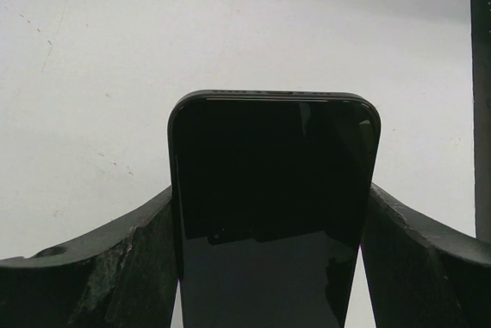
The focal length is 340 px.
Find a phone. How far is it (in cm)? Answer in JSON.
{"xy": [272, 167], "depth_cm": 11.8}
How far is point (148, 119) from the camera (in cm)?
29.2
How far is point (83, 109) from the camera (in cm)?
29.6
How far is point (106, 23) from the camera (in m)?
0.322
